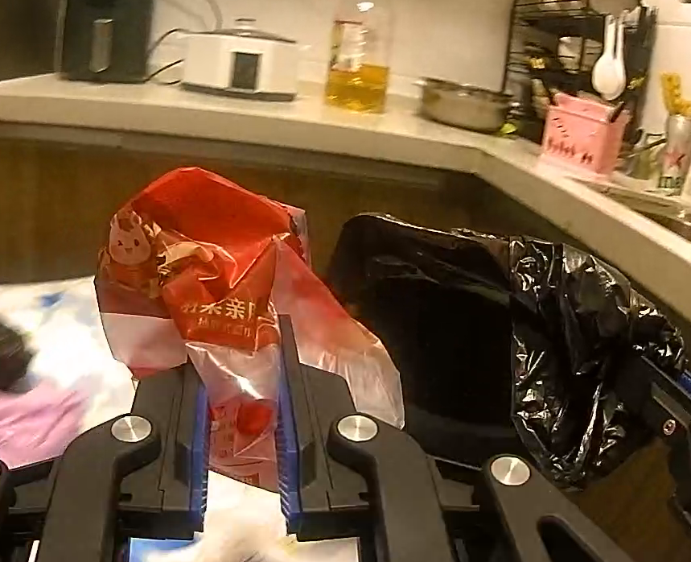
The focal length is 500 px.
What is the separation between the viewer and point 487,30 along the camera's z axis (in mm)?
1314

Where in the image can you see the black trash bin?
(414,299)

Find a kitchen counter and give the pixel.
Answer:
[324,119]

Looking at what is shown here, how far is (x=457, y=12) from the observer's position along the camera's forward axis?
1.275 metres

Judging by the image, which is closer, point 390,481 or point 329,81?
point 390,481

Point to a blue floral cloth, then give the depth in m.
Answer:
[67, 332], 0.407 m

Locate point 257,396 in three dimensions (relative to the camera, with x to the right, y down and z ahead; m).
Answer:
(-0.019, 0.027, 0.110)

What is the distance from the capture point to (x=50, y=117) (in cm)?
68.7

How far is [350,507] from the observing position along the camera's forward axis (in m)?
0.072

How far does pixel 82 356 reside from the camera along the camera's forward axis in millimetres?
380

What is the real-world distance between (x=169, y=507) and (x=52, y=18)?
1.378m

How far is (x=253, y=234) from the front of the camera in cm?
12.6

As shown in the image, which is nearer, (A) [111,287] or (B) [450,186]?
(A) [111,287]

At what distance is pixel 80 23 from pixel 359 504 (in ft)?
3.725

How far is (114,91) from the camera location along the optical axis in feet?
2.707

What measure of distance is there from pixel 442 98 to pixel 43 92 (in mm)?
909

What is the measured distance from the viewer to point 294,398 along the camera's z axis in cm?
9.5

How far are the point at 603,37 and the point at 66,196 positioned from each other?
121.8 cm

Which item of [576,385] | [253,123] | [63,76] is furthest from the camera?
[63,76]

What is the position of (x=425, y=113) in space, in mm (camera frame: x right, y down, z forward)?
(221, -424, 1237)
